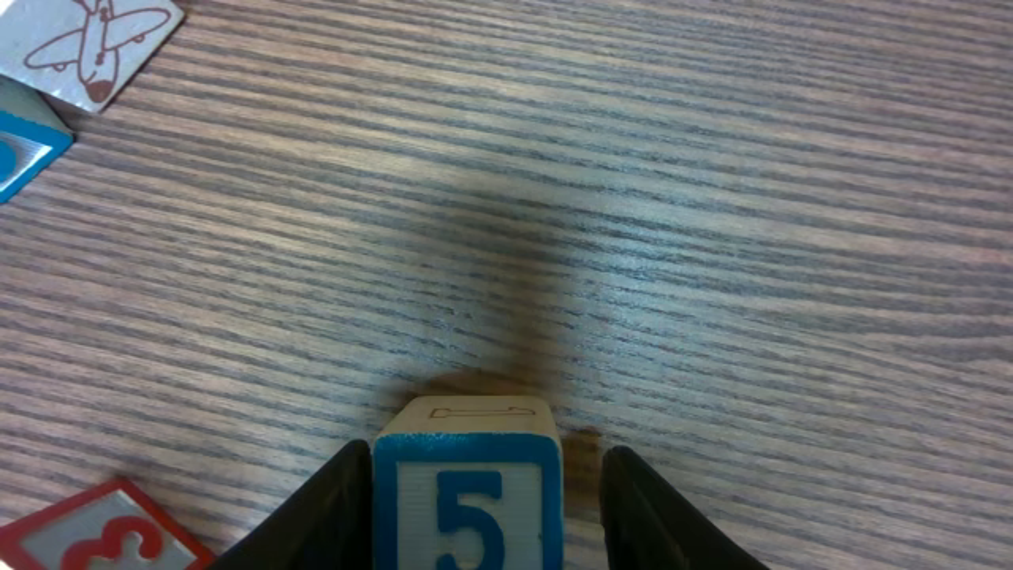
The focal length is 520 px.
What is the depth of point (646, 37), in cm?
11.3
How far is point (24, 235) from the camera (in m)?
0.12
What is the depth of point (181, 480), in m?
0.11
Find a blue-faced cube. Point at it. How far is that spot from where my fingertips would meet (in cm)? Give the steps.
Where the fingertips would meet: at (500, 471), depth: about 9.5 cm
Blue-faced cube: at (466, 450), depth: about 7.8 cm
Forward = object depth - fingertip depth = 7.8 - 9.5 = -1.7 cm
Right of the fingertips: about -0.5 cm
Down from the fingertips: about -0.9 cm
Straight-line distance = sqrt(forward^2 + right^2 + down^2) = sqrt((-1.7)^2 + (-0.5)^2 + (-0.9)^2) = 2.0 cm
